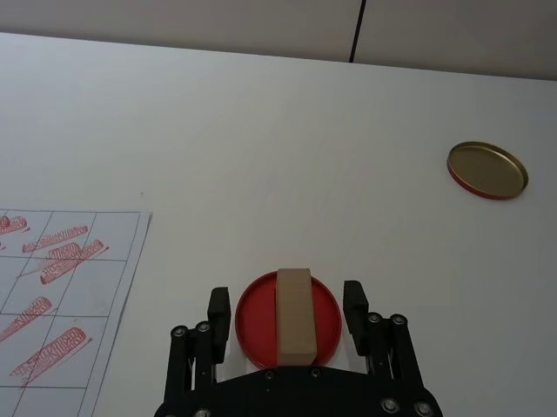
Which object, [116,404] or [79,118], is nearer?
[116,404]

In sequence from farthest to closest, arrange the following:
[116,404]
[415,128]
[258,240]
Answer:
[415,128], [258,240], [116,404]

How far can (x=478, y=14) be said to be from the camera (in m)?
0.371

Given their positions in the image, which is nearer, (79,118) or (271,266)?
(271,266)

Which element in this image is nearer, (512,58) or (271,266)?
(271,266)

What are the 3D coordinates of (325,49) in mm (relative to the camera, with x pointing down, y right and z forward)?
(-190, 54, 404)

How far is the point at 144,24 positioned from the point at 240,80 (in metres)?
0.148

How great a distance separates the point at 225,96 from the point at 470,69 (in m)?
0.300

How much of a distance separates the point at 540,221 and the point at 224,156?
269 mm

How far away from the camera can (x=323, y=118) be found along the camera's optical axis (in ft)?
1.089

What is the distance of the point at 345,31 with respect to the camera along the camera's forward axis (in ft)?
1.281

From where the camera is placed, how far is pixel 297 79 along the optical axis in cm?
37.0

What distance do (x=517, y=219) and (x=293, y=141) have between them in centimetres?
19.9

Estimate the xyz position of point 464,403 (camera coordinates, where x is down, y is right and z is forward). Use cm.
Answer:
(11.5, 10.8, 19.9)

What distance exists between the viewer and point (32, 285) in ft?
0.746

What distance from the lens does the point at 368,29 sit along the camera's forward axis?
0.386 m

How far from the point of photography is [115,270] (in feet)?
0.775

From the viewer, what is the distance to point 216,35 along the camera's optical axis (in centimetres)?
40.3

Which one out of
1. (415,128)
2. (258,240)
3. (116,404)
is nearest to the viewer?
(116,404)

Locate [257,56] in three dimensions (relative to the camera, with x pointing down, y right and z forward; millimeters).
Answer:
(-177, -27, 396)

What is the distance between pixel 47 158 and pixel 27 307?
13.1 cm

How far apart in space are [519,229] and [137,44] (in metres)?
0.450

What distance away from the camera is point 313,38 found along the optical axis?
39.8 cm
